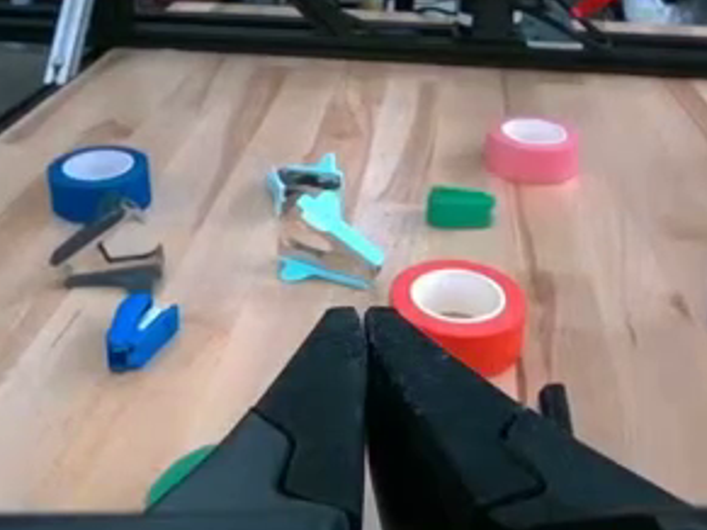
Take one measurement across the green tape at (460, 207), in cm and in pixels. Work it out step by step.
True span ≈ 3.7 cm
Opposite edges: (429, 205), (492, 213)
Apparent span = √((492 - 429)² + (213 - 205)²) = 64 px
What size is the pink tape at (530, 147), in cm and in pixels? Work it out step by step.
True span ≈ 5.7 cm
Opposite edges: (487, 151), (577, 151)
Apparent span = 577 - 487 = 90 px
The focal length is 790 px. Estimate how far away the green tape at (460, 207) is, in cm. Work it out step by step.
Depth = focal length · true span / apparent span = 790 · 3.7 / 64 = 45.7 cm
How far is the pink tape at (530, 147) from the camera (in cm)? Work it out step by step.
Depth = focal length · true span / apparent span = 790 · 5.7 / 90 = 50.0 cm
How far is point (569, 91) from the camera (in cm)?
66.6
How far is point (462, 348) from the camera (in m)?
0.341
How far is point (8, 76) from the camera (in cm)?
73.6
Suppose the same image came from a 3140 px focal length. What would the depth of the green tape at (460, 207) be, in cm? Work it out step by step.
Depth = focal length · true span / apparent span = 3140 · 3.7 / 64 = 181.5 cm
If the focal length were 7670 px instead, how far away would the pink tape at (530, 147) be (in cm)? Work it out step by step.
Depth = focal length · true span / apparent span = 7670 · 5.7 / 90 = 485.8 cm
